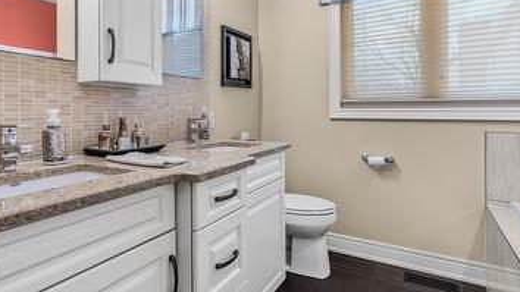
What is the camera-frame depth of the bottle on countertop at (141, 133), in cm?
161.0
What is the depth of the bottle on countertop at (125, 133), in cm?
152.2
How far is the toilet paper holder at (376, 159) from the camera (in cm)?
229.7
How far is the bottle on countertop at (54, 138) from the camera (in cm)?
122.8
